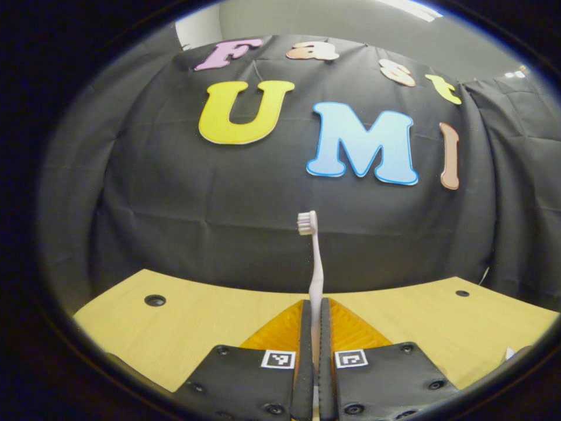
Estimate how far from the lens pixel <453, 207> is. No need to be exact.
Approx. 0.52 metres

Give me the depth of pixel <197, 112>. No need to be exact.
Approx. 0.61 metres

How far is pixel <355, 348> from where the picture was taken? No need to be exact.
Approx. 0.06 metres

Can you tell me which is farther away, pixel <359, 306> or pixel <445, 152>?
Pixel <445, 152>

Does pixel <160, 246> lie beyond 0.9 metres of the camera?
No

